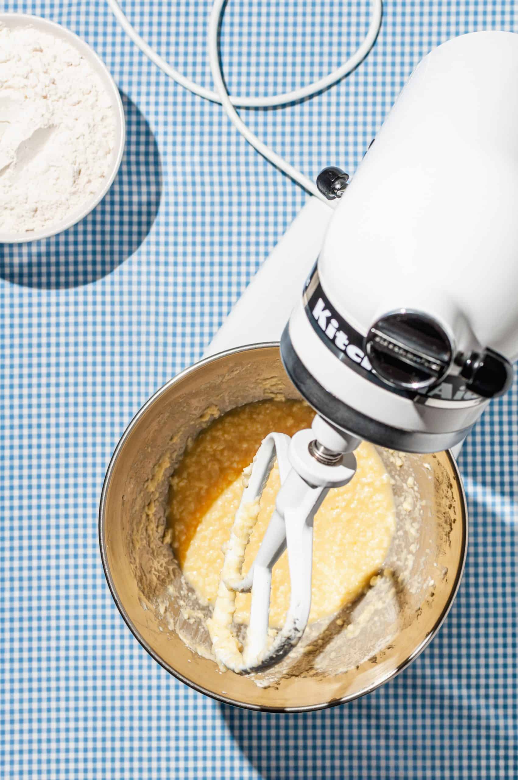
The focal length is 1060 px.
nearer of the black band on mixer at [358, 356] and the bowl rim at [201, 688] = black band on mixer
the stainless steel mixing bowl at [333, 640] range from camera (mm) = 750
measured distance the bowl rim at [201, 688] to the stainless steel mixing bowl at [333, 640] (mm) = 129
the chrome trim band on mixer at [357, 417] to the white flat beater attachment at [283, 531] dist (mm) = 115
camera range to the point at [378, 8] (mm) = 778
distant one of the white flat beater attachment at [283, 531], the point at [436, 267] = white flat beater attachment at [283, 531]
